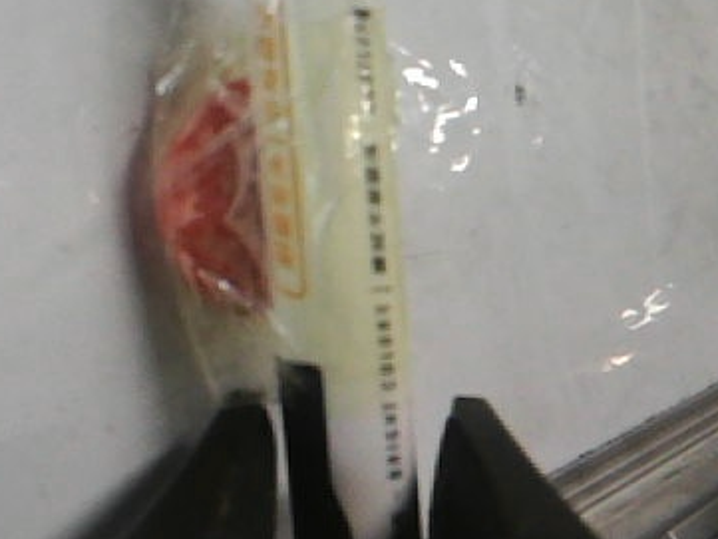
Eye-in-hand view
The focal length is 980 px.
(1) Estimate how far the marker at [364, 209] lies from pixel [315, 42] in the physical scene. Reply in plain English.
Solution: In the real scene, pixel [315, 42] and the marker at [364, 209] are separated by 2 centimeters, point to point.
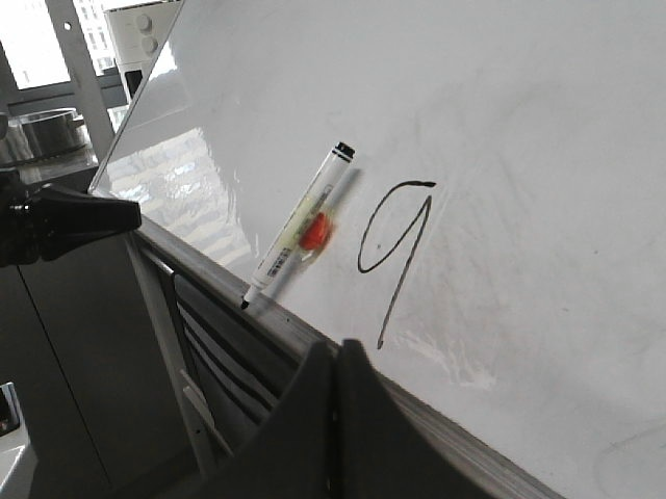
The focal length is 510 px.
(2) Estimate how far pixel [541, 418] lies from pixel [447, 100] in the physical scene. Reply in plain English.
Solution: In the real scene, pixel [447, 100] and pixel [541, 418] are separated by 19 centimeters, point to point.
